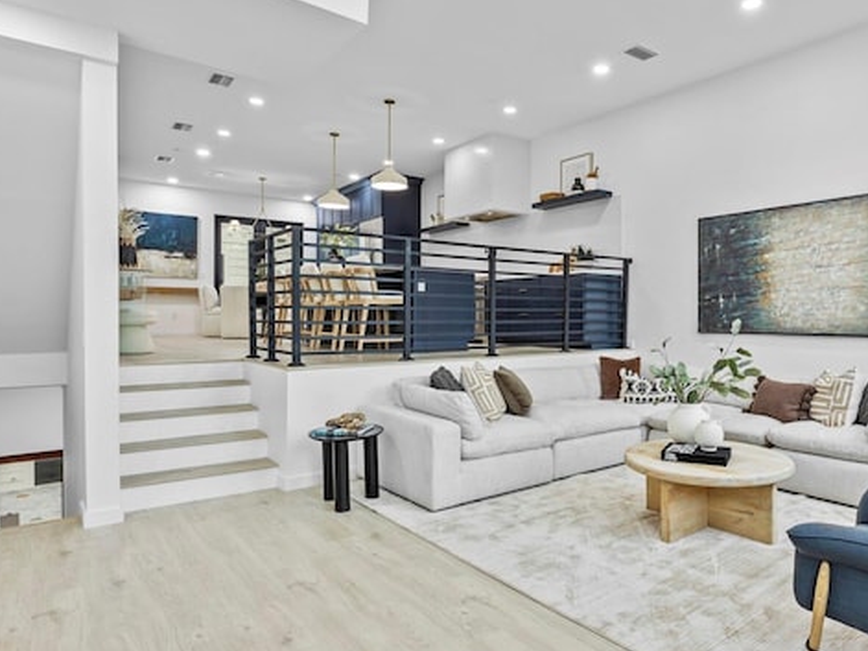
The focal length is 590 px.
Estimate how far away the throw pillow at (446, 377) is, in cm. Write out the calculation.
Edges: (428, 383), (464, 387)
True span ~ 26.6 cm
Apparent span = sqrt((464 - 428)**2 + (387 - 383)**2) = 36 px
Distance from the camera = focal length * true span / apparent span = 590 * 26.6 / 36 = 435.9 cm
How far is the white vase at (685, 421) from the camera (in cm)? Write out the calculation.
Edges: (666, 420), (710, 420)
True span ~ 24.9 cm
Apparent span = 710 - 666 = 44 px
Distance from the camera = focal length * true span / apparent span = 590 * 24.9 / 44 = 333.9 cm
